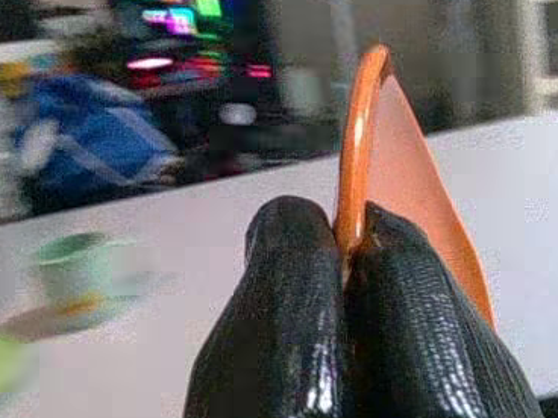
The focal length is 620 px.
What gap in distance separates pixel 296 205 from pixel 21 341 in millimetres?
584

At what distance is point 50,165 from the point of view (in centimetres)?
110.9

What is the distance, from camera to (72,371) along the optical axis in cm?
52.6

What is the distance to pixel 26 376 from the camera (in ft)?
1.748

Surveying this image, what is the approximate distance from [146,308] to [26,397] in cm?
14.3

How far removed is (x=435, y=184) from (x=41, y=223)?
2.924 feet

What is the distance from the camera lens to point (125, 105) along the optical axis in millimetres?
1205

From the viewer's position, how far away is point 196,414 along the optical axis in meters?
0.064

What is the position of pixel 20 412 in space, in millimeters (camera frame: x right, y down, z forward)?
(-199, 156, 483)

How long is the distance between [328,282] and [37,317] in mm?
640

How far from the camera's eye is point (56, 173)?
111.4cm

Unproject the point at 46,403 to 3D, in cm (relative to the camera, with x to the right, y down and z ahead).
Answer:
(-18.1, 15.2, 49.0)

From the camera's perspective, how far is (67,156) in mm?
1112

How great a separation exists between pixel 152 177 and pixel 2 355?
2.031 ft

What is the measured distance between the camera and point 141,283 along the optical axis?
2.209 feet

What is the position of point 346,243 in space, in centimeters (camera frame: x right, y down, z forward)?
(0.9, 0.5, 8.5)

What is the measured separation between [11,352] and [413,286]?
55.6 cm

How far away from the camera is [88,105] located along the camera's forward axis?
3.789 ft
